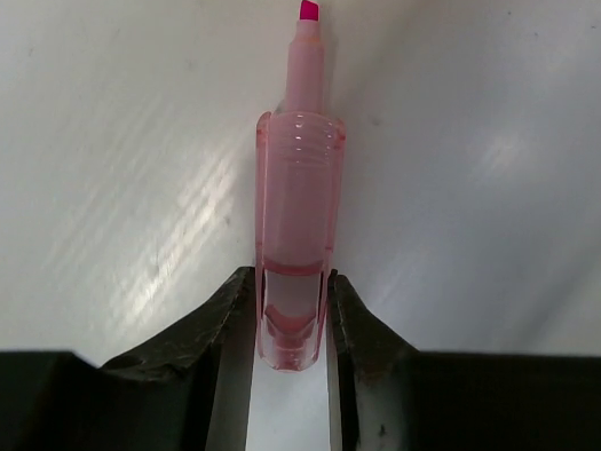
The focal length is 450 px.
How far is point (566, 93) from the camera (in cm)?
14.9
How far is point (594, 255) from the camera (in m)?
0.162
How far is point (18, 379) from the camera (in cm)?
3.3
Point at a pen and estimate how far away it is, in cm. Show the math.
Location: (301, 142)
Endpoints: (297, 370), (303, 1)
Size in pixels = sqrt((303 - 297)^2 + (370 - 1)^2) = 369 px
True size: about 11.8 cm
Depth = focal length * true size / size in pixels = 450 * 11.8 / 369 = 14.4 cm
